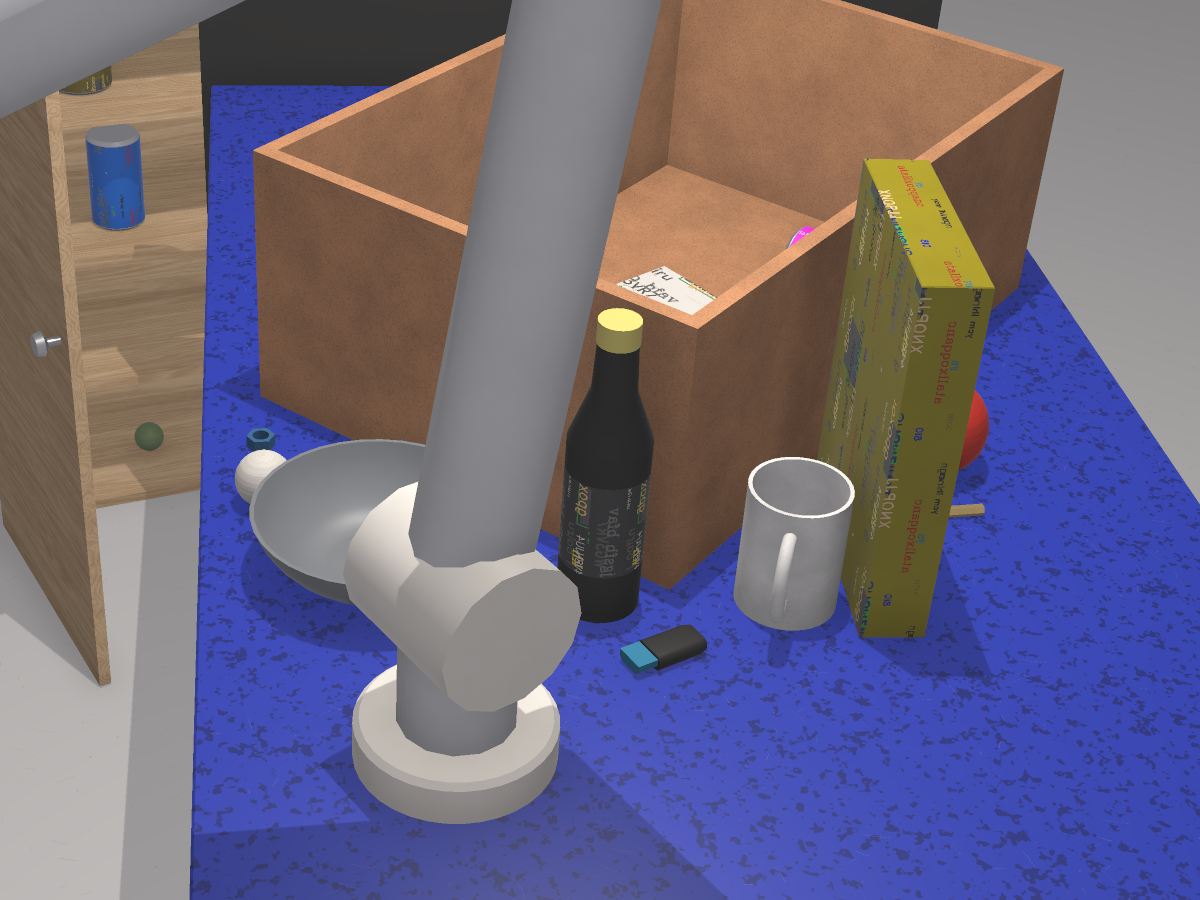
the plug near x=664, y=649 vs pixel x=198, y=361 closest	plug near x=664, y=649
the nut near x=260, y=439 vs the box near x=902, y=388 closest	box
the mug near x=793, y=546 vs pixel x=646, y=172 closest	mug near x=793, y=546
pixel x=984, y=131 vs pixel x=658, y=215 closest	pixel x=984, y=131
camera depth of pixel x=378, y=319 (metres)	1.5
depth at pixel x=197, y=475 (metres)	2.7
